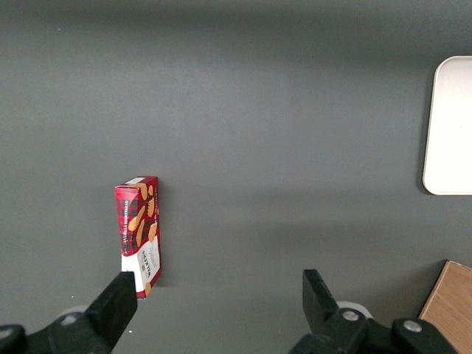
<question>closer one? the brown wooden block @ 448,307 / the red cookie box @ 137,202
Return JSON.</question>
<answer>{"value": "red cookie box"}</answer>
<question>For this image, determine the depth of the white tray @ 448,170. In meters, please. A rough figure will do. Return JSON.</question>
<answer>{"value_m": 0.55}</answer>
